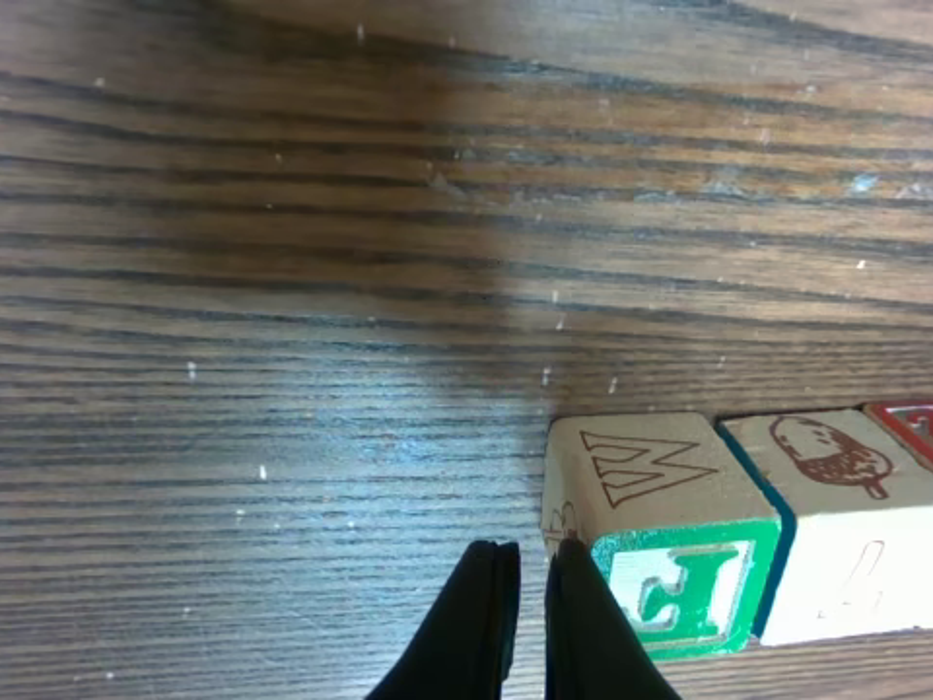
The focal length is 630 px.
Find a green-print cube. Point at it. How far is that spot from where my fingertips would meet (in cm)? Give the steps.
Where the fingertips would meet: at (504, 575), depth ≈ 9.5 cm
Green-print cube: at (654, 496), depth ≈ 9.8 cm
Ahead = object depth - fingertip depth = 9.8 - 9.5 = 0.3 cm
Right of the fingertips ≈ 2.3 cm
Down from the fingertips ≈ -1.1 cm
Straight-line distance = √(ahead² + right² + down²) = √(0.3² + 2.3² + (-1.1)²) = 2.6 cm
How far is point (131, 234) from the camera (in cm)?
9.1
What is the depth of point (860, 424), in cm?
12.0
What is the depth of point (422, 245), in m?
0.098
